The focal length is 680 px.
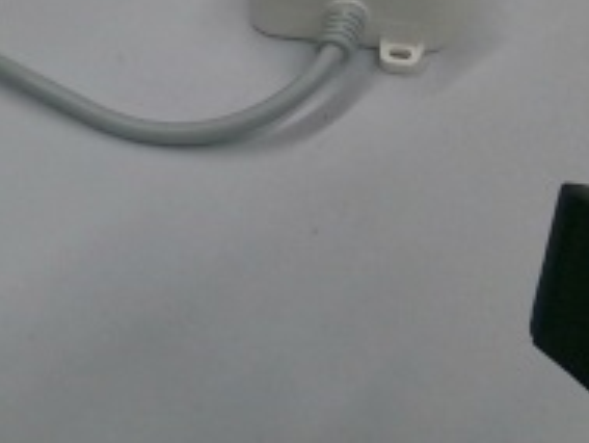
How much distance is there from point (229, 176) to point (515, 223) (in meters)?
0.082

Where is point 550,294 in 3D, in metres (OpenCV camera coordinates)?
(0.033, 0.010, 0.099)

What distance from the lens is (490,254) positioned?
19.9 centimetres

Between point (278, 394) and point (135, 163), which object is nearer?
point (278, 394)

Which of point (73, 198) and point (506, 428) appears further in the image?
point (73, 198)

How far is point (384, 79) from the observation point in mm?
229

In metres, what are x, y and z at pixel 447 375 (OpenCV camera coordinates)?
(0.037, 0.039, 0.182)

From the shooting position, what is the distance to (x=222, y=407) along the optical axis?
0.578 feet

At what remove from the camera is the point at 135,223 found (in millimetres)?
202

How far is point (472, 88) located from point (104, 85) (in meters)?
0.121

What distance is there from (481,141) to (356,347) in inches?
3.00

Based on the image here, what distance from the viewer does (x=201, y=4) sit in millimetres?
249

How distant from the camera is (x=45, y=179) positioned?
21.0 cm

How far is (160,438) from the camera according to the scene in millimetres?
172

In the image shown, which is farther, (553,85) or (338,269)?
(553,85)

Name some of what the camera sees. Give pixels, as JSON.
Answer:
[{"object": "cord", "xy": [123, 126]}]

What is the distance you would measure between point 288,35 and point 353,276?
9.1cm

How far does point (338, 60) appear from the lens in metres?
0.213
